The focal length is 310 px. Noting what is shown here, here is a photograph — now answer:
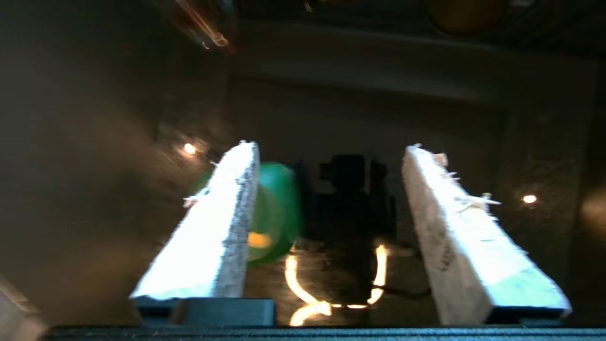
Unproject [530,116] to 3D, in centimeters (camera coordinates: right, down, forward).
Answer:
(14.6, -3.6, 18.9)

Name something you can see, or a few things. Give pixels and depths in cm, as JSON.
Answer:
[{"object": "die", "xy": [277, 208], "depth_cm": 15.2}]

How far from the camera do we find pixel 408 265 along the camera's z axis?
20.1 cm

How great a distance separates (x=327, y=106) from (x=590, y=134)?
0.542 ft

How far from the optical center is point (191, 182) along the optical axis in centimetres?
21.8

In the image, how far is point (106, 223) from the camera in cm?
22.5

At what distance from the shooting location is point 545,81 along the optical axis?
18.9 cm

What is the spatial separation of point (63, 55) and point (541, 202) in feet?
1.171

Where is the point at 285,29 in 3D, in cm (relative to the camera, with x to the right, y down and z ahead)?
(-1.1, -10.0, 21.0)

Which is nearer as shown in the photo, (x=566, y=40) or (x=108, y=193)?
(x=566, y=40)

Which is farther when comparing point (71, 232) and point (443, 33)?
point (71, 232)

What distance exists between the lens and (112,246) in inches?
8.87

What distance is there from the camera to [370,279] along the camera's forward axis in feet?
0.672

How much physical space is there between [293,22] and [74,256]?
0.237 metres

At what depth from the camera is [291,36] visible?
209mm

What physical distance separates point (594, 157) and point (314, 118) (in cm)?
17.8

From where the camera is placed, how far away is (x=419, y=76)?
0.199 metres
